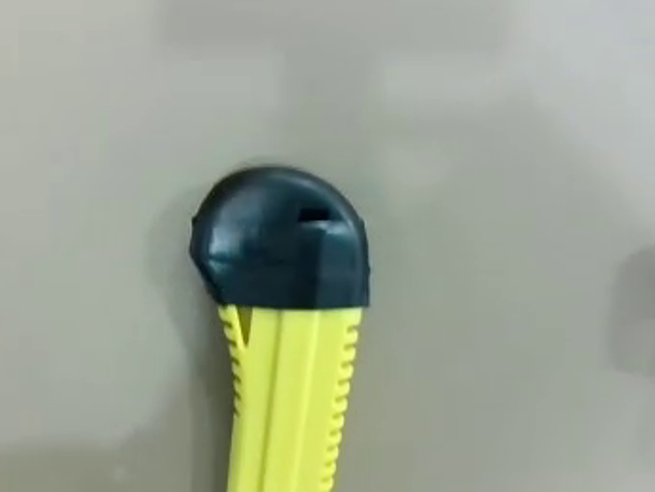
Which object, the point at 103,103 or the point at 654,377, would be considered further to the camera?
the point at 654,377

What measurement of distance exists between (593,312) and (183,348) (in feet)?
0.328

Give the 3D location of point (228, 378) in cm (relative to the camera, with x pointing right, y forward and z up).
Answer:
(-2.2, 15.4, -3.0)

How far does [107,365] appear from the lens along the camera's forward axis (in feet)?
0.492

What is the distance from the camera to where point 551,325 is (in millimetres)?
162

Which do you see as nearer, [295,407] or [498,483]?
[295,407]

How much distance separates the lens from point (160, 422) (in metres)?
0.153

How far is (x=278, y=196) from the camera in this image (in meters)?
0.138

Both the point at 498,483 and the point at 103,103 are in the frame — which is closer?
the point at 103,103

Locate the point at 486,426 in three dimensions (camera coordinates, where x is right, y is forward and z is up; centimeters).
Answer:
(4.0, 16.3, -4.4)

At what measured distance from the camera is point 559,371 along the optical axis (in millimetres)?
164

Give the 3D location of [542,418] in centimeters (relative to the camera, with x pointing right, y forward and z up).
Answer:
(5.5, 16.5, -4.2)

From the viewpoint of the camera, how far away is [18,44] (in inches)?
5.52

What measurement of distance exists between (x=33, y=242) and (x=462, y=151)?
0.324 feet

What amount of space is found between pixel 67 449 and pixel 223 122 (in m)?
0.085

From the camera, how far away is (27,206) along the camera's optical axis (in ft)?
0.473

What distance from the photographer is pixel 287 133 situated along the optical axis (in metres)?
0.150

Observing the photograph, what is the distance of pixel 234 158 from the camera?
0.149m

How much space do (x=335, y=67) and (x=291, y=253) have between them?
44 millimetres

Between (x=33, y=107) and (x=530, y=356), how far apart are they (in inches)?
5.12

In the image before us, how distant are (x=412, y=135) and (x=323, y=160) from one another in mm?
21
